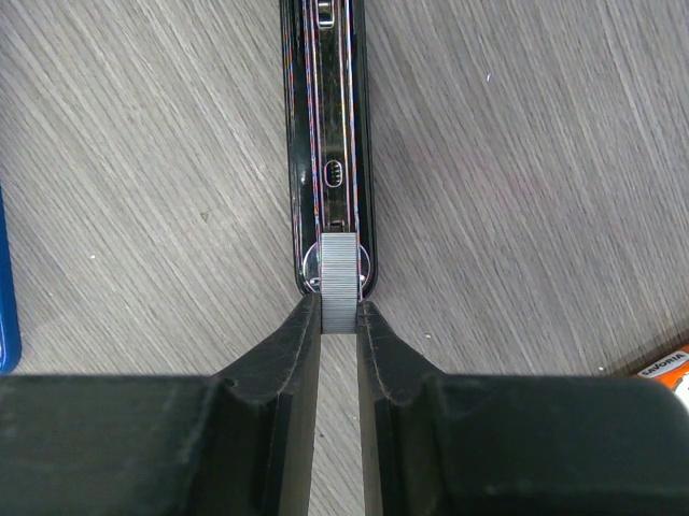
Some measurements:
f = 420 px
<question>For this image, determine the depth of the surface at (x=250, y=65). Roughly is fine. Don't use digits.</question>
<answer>seven inches</answer>
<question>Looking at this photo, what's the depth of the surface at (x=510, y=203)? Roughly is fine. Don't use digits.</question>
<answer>seven inches</answer>
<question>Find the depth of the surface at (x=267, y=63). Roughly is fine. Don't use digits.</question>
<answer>seven inches</answer>
